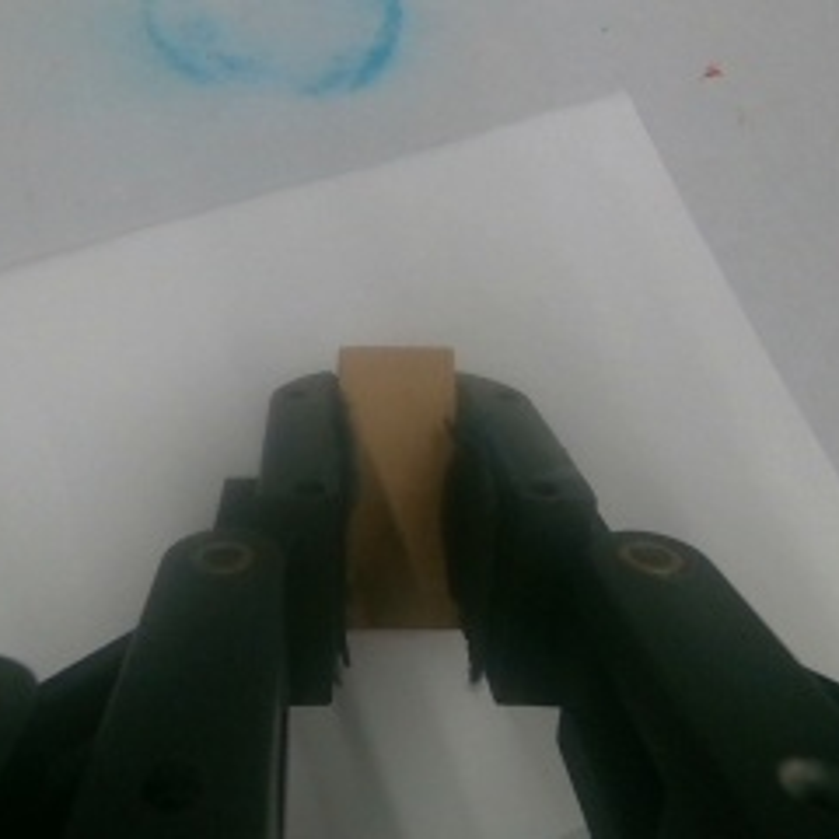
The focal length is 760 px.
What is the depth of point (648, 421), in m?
0.123
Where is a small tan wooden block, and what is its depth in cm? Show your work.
Location: (396, 379)
Opposite edges: (398, 347), (398, 627)
Size in the image = 627 - 347 = 280 px
Real size: about 3.5 cm
Depth = focal length * real size / size in the image = 760 * 3.5 / 280 = 9.5 cm
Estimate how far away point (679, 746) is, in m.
0.053
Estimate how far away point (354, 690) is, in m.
0.107
